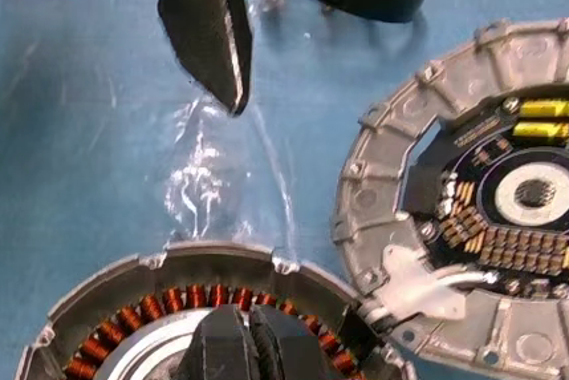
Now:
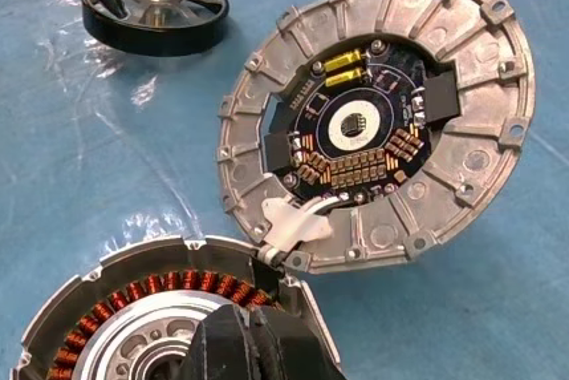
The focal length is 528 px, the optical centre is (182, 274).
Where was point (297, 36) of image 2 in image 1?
[498, 58]
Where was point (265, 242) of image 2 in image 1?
[374, 297]
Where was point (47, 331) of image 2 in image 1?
[80, 309]
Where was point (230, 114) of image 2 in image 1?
[376, 125]
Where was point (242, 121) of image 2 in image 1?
[387, 138]
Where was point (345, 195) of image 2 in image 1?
[493, 277]
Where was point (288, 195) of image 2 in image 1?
[420, 251]
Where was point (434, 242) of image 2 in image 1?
out of view
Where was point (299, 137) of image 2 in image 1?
[454, 182]
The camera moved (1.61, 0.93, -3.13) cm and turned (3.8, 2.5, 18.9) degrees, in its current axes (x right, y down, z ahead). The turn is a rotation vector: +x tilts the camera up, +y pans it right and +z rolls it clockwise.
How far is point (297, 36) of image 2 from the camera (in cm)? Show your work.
In image 1: (498, 58)
Lens distortion: small
Corrected for the turn = (498, 58) rotated by (-3.8, -2.5, -18.9) degrees = (383, 20)
Parallax in x = 383 − 297 = 86 px
Pixels from centre = 383 − 182 = 201 px
Depth = (focal length × move right − pixels from centre × move ahead) / parallax = (528 × 1.61 − 201 × (-3.13)) / 86 = (850.08 − (-629.13)) / 86 = 1479.21 / 86 = 17.2 cm
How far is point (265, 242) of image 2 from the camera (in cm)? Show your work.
In image 1: (374, 297)
Lens distortion: small
Corrected for the turn = (374, 297) rotated by (-3.8, -2.5, -18.9) degrees = (352, 272)
Parallax in x = 352 − 265 = 87 px
Pixels from centre = 352 − 182 = 170 px
Depth = (focal length × move right − pixels from centre × move ahead) / parallax = (528 × 1.61 − 170 × (-3.13)) / 87 = (850.08 − (-532.1)) / 87 = 1382.18 / 87 = 15.9 cm
